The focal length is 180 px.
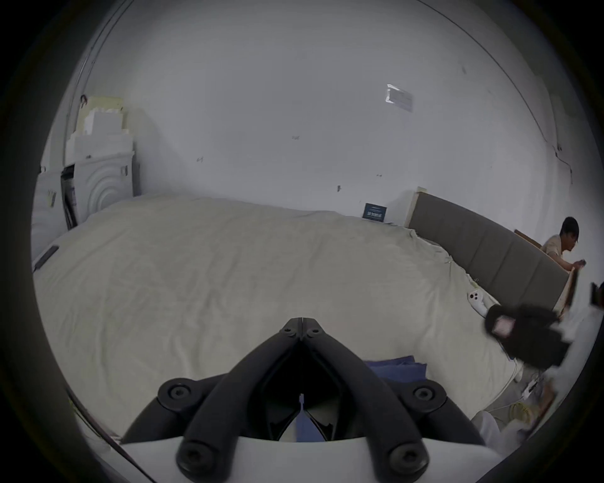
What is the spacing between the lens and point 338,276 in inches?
20.05

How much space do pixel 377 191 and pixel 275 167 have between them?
0.728 meters

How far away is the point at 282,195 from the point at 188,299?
955mm

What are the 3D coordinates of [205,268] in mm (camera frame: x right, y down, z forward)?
(-258, 69, 426)

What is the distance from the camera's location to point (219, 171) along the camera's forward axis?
1066mm

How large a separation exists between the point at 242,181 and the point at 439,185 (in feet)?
5.014

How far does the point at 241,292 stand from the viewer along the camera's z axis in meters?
0.383

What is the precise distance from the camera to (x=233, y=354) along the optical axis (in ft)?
0.816

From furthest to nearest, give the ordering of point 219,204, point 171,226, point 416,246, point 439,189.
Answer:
point 439,189 → point 219,204 → point 416,246 → point 171,226

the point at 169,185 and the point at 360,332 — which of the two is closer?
the point at 360,332

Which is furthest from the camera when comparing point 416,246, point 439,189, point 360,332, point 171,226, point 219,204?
point 439,189

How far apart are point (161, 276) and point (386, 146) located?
1.379 m

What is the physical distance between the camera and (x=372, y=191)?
3.838 feet

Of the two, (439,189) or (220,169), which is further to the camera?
(439,189)

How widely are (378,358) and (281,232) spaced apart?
22.62 inches

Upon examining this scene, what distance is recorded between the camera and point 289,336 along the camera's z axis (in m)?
0.086

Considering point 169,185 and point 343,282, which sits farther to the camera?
point 169,185

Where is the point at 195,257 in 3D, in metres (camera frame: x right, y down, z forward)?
(-0.308, 0.043, 0.456)

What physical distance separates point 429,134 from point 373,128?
497 mm

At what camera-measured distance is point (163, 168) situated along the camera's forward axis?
39.69 inches

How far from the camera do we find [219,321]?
30.0 centimetres

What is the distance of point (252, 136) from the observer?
985 millimetres

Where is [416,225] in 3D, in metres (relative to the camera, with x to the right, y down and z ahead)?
(0.787, -0.117, 1.073)
